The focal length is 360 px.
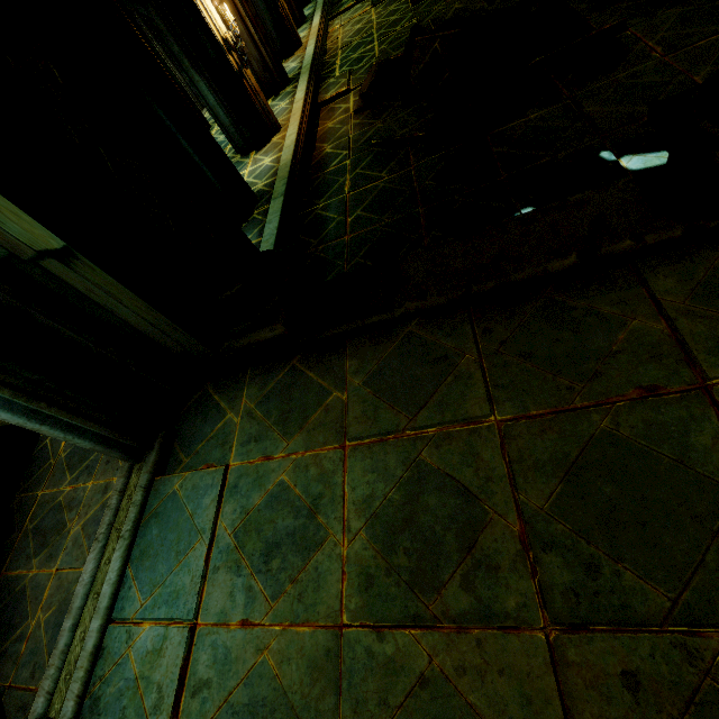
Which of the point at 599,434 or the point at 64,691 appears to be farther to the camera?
the point at 64,691

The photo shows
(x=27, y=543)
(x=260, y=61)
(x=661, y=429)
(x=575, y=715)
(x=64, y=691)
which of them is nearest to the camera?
(x=575, y=715)

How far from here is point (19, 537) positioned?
4547 millimetres

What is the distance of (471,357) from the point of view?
8.62ft

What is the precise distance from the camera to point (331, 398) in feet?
9.87

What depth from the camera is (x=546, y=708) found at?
5.18 ft

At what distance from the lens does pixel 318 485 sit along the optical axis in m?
2.64

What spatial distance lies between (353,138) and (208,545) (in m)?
7.50

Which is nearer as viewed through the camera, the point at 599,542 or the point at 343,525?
the point at 599,542

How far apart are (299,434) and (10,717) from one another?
3.76 metres

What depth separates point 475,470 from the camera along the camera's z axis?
225 centimetres

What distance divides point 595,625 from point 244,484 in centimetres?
239

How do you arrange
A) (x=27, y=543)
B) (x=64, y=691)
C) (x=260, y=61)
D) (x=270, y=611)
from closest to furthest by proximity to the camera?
(x=270, y=611)
(x=64, y=691)
(x=27, y=543)
(x=260, y=61)

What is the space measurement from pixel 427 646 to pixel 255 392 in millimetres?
2366

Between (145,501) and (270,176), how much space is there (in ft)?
21.0

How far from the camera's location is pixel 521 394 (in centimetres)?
238

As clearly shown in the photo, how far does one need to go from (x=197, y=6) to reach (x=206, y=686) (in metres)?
9.70

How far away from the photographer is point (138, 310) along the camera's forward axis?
2906mm

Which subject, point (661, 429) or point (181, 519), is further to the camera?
point (181, 519)

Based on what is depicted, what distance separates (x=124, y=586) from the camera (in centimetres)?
283

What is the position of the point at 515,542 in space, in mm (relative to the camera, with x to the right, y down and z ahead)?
(853, 1001, 1971)

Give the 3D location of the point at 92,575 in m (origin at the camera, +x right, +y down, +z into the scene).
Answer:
(-2.20, 1.78, 2.96)

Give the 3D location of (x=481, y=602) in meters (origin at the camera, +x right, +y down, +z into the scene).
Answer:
(0.64, 1.28, 1.89)
